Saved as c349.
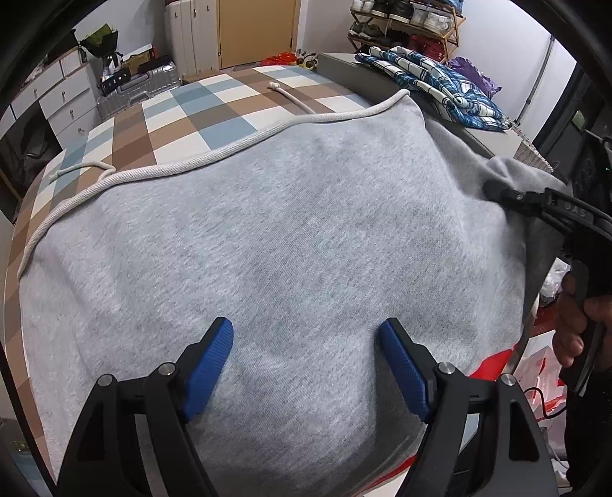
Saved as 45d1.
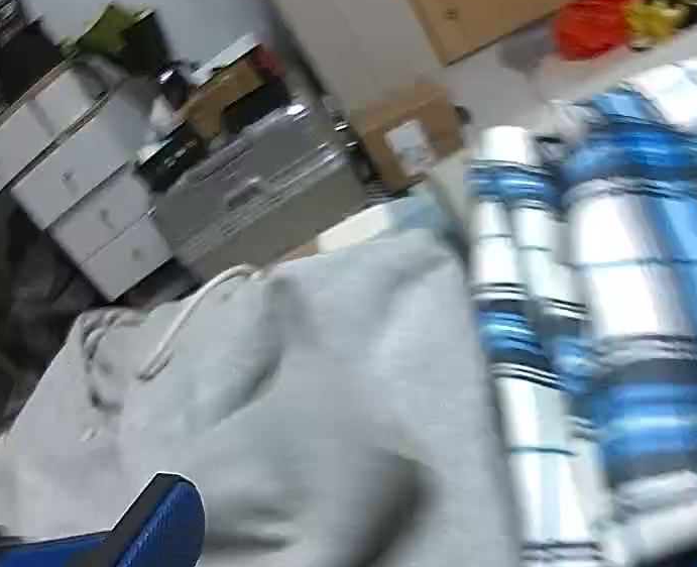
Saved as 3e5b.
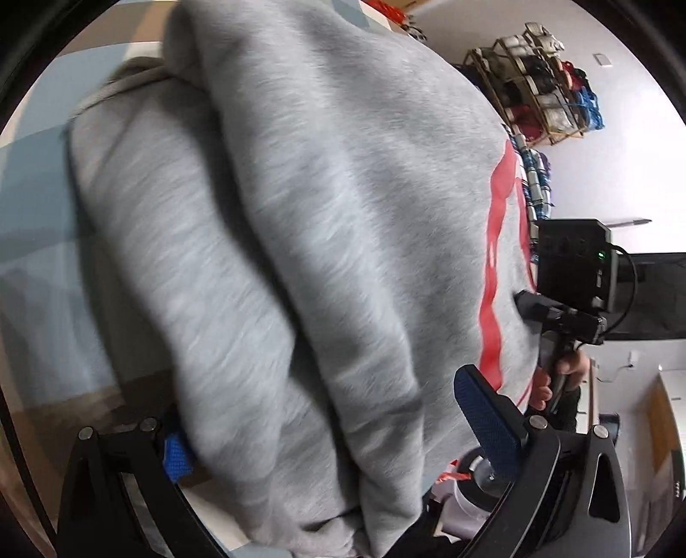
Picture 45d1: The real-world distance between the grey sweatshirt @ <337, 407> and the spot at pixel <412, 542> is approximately 0.07 meters.
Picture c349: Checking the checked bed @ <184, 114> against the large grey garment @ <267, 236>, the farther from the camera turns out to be the checked bed.
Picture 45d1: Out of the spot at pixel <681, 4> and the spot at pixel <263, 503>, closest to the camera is the spot at pixel <263, 503>.
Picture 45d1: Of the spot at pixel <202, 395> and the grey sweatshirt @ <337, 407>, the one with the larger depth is the spot at pixel <202, 395>.
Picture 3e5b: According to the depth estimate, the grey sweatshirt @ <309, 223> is 0.08 meters from the camera.
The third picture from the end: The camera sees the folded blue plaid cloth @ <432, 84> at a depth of 0.25 meters.
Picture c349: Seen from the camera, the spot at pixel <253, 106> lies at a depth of 0.29 meters.
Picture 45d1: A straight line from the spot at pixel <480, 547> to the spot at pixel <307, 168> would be 1.18 meters long.
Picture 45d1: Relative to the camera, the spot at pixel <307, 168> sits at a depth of 1.32 meters.
